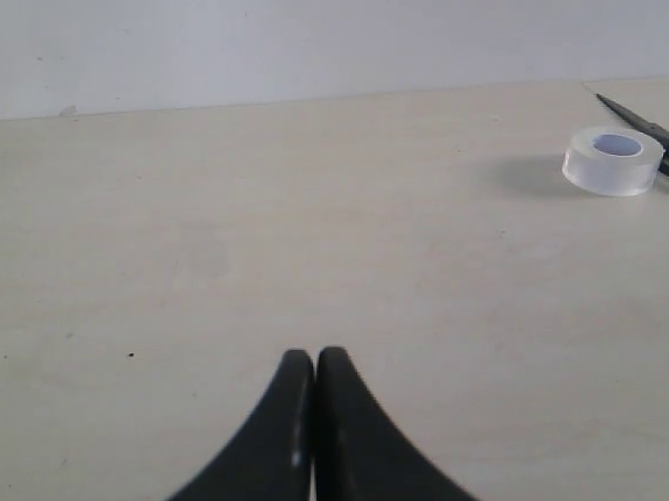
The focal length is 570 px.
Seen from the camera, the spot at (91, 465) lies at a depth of 300 millimeters.
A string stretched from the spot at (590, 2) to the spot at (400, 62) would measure 212 millimeters.
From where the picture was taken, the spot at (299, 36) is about 627 millimeters away.
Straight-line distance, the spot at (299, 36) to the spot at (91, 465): 485 millimeters.
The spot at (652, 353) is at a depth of 356 millimeters.
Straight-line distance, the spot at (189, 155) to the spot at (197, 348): 272 millimeters.
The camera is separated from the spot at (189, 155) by 576 millimeters.
